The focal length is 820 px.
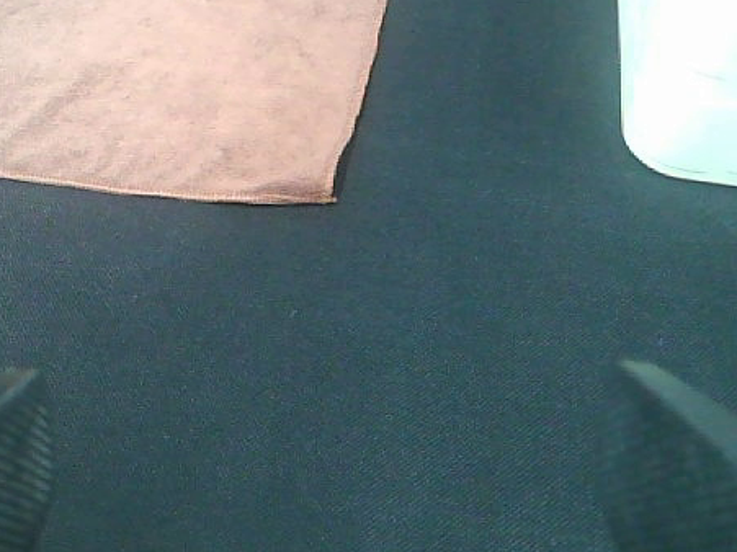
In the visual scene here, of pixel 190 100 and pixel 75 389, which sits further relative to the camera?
pixel 190 100

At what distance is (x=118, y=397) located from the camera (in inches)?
15.34

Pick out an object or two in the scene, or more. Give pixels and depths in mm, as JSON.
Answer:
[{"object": "white bin", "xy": [728, 48], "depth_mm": 390}]

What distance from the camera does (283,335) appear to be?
0.413 m

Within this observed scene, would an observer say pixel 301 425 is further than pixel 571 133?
No

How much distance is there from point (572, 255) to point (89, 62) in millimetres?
328

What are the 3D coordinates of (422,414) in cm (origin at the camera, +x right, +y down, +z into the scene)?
(2.5, 6.4, 39.3)

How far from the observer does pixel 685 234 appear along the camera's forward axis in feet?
1.511

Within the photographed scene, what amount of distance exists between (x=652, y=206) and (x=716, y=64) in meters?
0.095

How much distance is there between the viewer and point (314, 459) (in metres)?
0.377

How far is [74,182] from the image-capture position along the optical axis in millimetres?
464

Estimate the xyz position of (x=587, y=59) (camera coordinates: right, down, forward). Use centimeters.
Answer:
(14.4, -14.3, 54.2)

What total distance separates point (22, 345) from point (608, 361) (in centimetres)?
28.9

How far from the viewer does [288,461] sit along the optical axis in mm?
377

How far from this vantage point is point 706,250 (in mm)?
455

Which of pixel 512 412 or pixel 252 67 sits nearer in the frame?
pixel 512 412

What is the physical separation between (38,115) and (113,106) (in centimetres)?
4.6

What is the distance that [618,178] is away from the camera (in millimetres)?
482
